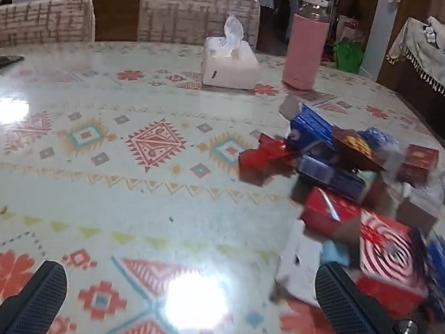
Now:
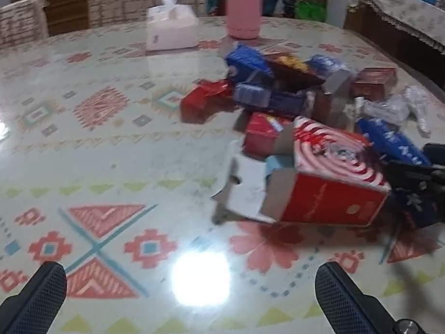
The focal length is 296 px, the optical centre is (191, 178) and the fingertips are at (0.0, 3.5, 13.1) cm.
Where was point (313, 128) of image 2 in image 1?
[375, 225]
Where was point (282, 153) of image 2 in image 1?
[340, 240]
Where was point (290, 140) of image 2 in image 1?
[354, 233]
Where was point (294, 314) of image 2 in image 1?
out of view
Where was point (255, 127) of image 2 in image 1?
[315, 203]
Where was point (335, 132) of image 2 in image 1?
[391, 230]
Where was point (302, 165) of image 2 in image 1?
[365, 266]
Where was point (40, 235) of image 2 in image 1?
[91, 282]
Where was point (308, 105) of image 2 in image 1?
[366, 190]
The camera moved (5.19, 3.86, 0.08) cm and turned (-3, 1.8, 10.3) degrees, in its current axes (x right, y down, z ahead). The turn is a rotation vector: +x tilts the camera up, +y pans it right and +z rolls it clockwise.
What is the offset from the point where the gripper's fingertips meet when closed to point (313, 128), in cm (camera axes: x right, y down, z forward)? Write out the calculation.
Same point in image 1: (375, 225)
Lens distortion: too large to triangulate
Estimated depth ~ 21.3 cm
Right of the camera ~ 9.4 cm
Down from the camera ~ -3.9 cm
Offset = (right, down, depth) - fingertips = (9.4, -3.9, 21.3) - (0.0, 3.5, 13.1) = (9.4, -7.4, 8.2) cm
Between the fingers? no
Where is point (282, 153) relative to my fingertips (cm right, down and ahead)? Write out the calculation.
Same point in image 1: (340, 240)
Lens distortion: too large to triangulate
Estimated depth ~ 24.0 cm
Right of the camera ~ 7.6 cm
Down from the camera ~ -2.1 cm
Offset = (right, down, depth) - fingertips = (7.6, -2.1, 24.0) - (0.0, 3.5, 13.1) = (7.6, -5.6, 10.9) cm
Between the fingers? no
